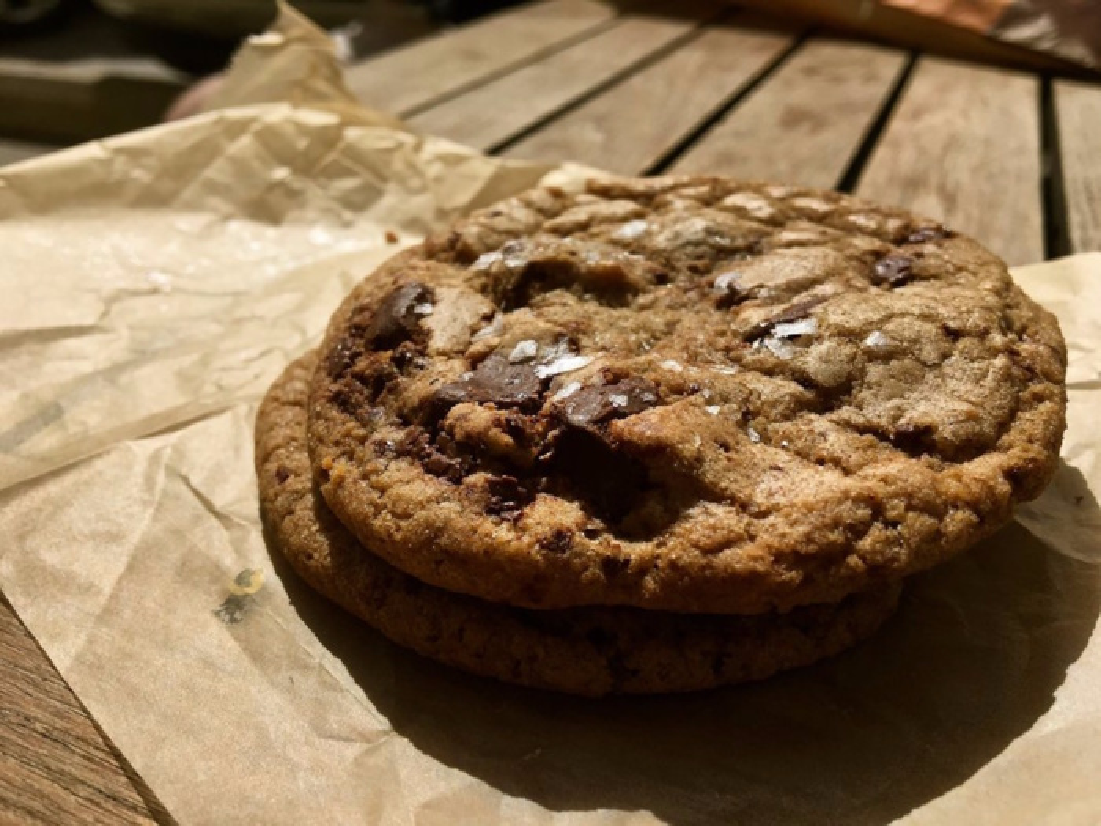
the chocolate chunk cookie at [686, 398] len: 10.2 centimetres
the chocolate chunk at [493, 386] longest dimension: 1.5 centimetres
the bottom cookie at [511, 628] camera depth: 19.1 centimetres
